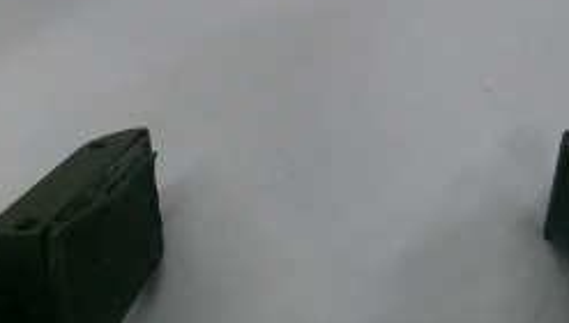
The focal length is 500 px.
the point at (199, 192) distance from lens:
10.9 centimeters
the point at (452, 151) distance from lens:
10.9 centimeters
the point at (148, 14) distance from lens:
13.1 centimeters
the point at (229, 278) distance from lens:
10.0 centimeters
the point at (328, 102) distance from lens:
11.7 centimeters
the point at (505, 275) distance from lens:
9.7 centimeters
